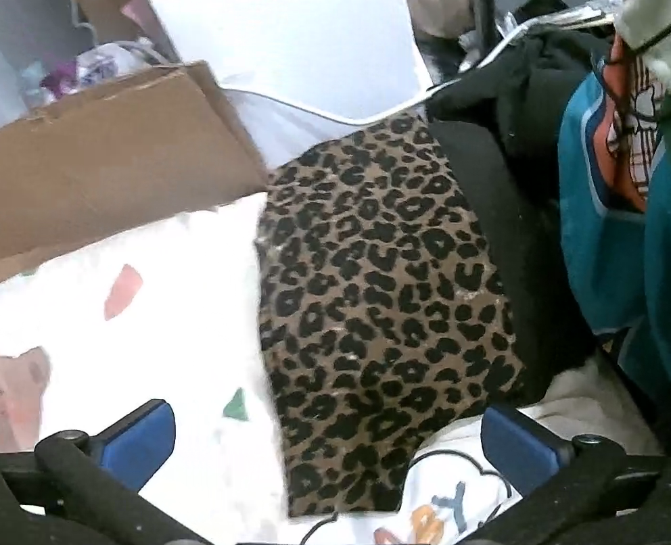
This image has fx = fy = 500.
From the folded leopard-print garment at pixel (382, 295) to the black garment at pixel (492, 207) it is 0.14 metres.
Of the teal printed garment at pixel (626, 235) and the folded leopard-print garment at pixel (382, 295), the one nearer the lens is the teal printed garment.
From the lens, point (384, 463) is about 0.36 metres away.
Between point (26, 41) and the black garment at pixel (492, 207), the one lying at greater depth is point (26, 41).
The white bedspread at pixel (152, 343) has a depth from the camera of 0.51 metres.
The camera is separated from the cardboard box at pixel (72, 168) by 0.55 metres.
The depth of point (615, 94) is 0.25 metres.
